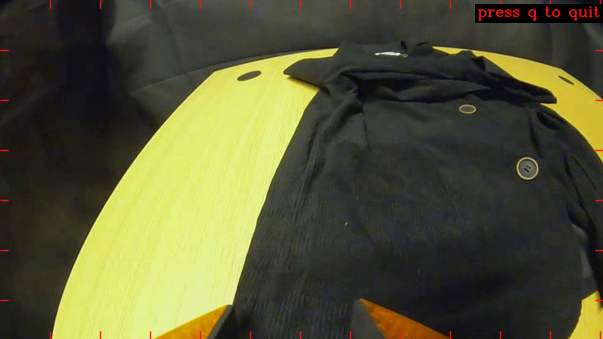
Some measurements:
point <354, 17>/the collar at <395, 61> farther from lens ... Point <354, 17>.
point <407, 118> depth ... 24.1 cm.
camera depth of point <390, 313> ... 10.2 cm.
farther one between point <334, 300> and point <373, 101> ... Point <373, 101>.
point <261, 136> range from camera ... 27.7 cm.
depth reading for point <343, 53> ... 46.1 cm.
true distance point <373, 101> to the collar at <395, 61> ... 6.8 cm.
